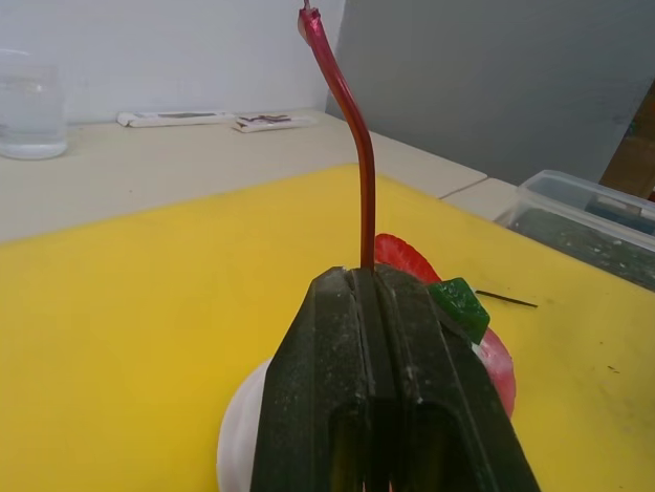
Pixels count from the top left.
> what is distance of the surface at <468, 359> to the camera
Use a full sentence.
The surface at <468, 359> has a depth from the camera of 63 millimeters.
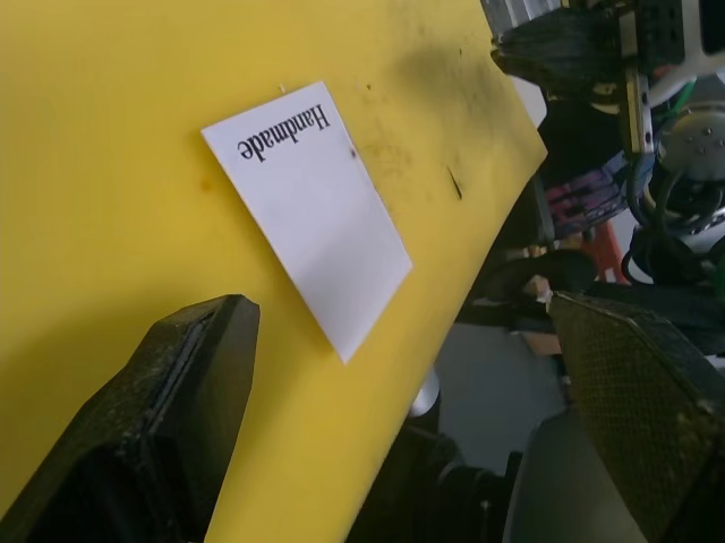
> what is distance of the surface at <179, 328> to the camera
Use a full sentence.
The surface at <179, 328> has a depth from the camera of 75 millimeters.
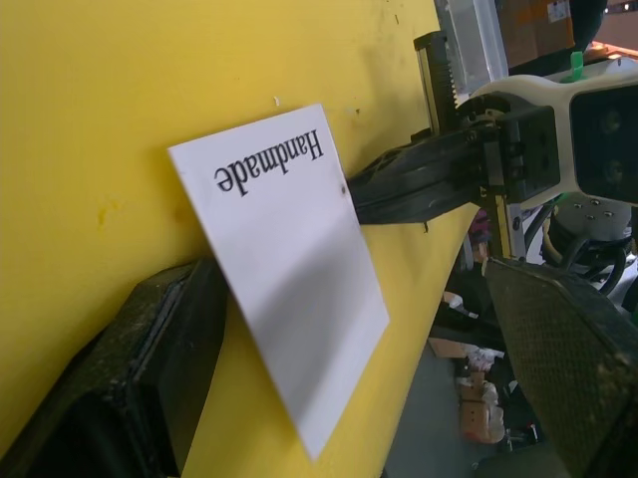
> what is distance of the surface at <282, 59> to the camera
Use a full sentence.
The surface at <282, 59> has a depth from the camera of 132 millimeters.
